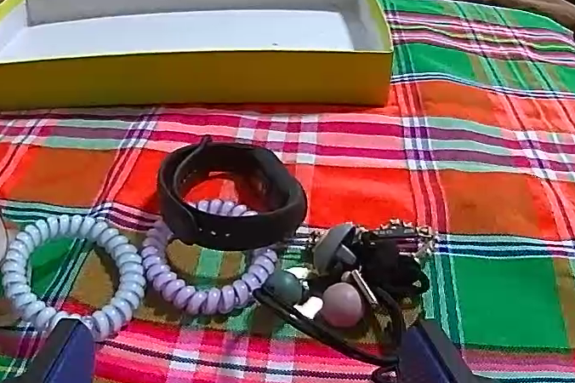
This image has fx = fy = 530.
<question>Which way does the shallow yellow-green box at [264, 31] have to go in the picture to reach the black elastic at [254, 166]? Up or down?
1) up
2) down</question>
<answer>2) down</answer>
<question>Is the width of the black elastic shorter than 0.1 m?
1) No
2) Yes</question>
<answer>2) Yes</answer>
<question>depth check: moving the shallow yellow-green box at [264, 31] to the black elastic, does it go closer to the camera or farther from it?
1) closer
2) farther</question>
<answer>1) closer</answer>
